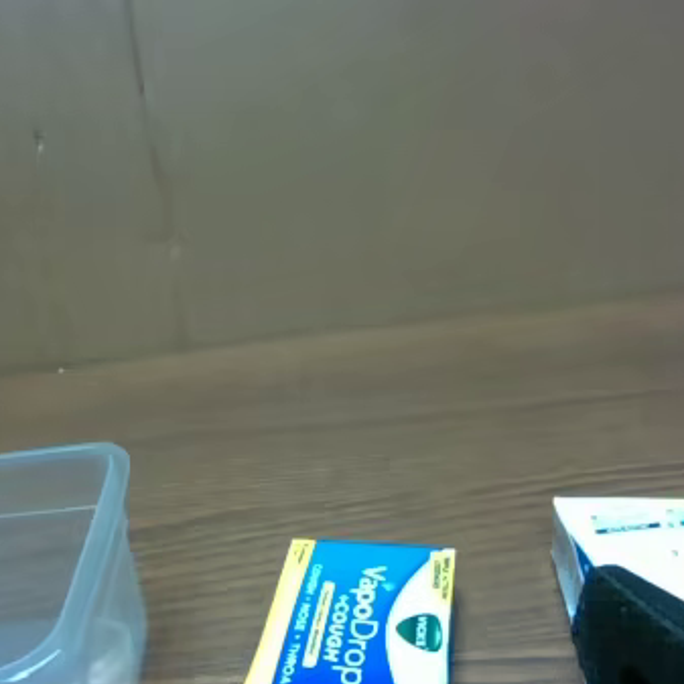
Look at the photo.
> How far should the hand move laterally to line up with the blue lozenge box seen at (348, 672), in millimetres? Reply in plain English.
Measured left/right from the fingertips, the blue lozenge box seen at (348, 672) sits 36 millimetres right.
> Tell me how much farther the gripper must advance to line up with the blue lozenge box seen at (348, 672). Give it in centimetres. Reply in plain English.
In the pointing direction, the distance still to close between the jaws and the blue lozenge box seen at (348, 672) is 11.2 centimetres.
